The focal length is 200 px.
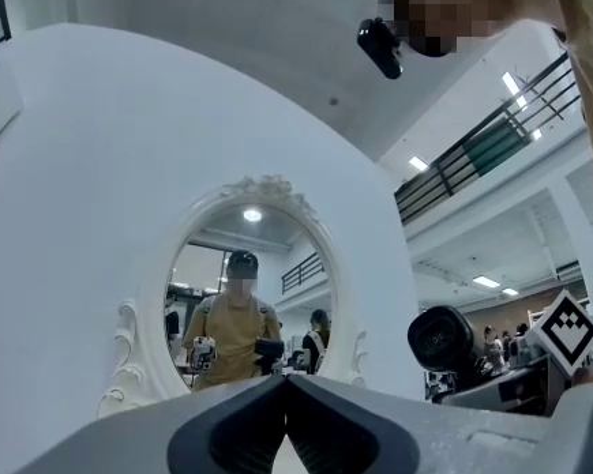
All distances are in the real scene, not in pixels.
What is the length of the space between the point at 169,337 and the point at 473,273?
6.40m

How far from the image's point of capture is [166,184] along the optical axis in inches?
20.30

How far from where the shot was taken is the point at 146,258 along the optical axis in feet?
1.35

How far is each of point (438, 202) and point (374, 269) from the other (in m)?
3.25

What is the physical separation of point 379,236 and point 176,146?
854mm

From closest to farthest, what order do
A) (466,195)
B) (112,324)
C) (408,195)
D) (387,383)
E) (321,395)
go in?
(321,395) → (112,324) → (387,383) → (466,195) → (408,195)

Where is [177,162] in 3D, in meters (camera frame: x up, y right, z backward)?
(0.234, -0.353, -0.562)

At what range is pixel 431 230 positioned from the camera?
297.6cm

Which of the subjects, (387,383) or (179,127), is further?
(179,127)

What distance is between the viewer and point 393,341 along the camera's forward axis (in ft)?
2.08

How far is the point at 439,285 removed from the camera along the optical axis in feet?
15.42

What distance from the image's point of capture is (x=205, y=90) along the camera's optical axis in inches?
31.42

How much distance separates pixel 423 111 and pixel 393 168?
1498mm

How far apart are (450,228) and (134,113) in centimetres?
356.6

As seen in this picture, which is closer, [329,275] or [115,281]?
[115,281]

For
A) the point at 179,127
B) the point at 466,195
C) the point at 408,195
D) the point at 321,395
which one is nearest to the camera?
the point at 321,395

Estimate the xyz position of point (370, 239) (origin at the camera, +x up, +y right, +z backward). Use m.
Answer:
(-0.004, 0.304, -0.828)

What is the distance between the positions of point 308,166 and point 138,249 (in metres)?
0.68

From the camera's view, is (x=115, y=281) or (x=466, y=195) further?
(x=466, y=195)

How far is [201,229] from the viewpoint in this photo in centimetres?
51.9

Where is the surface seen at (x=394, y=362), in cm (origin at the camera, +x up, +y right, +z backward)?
(-42.8, 34.9, -59.2)

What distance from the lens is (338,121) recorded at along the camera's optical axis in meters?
4.59

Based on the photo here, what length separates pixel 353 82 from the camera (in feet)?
12.79
